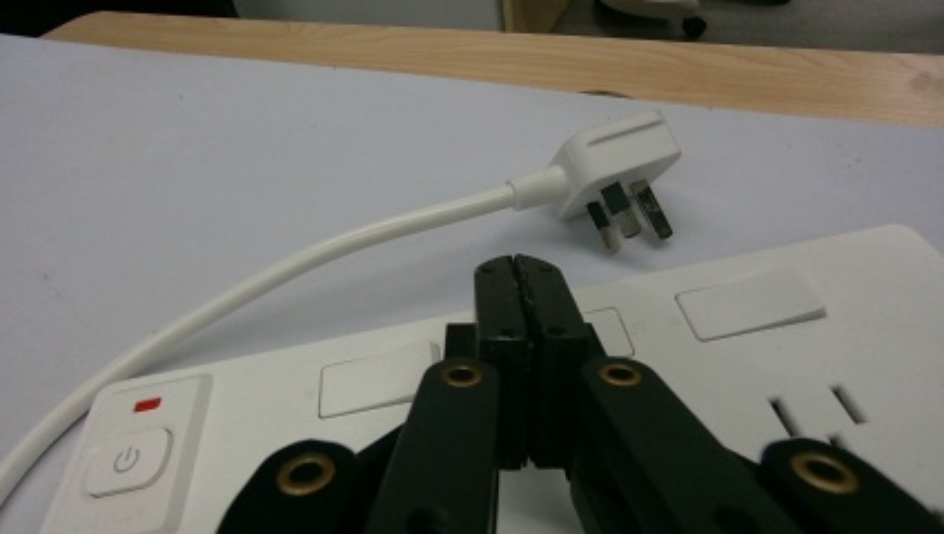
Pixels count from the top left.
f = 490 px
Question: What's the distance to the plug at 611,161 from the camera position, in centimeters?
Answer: The plug at 611,161 has a depth from the camera of 14.2 cm.

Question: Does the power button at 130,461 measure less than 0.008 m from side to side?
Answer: Nope.

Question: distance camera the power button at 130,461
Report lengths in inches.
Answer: The estimated depth of the power button at 130,461 from the camera is 4.2 in.

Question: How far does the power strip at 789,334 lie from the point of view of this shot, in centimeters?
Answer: The power strip at 789,334 is at a depth of 10.6 cm.

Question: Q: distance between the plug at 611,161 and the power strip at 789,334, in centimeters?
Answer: In the real scene, the plug at 611,161 and the power strip at 789,334 are separated by 6.5 cm, point to point.

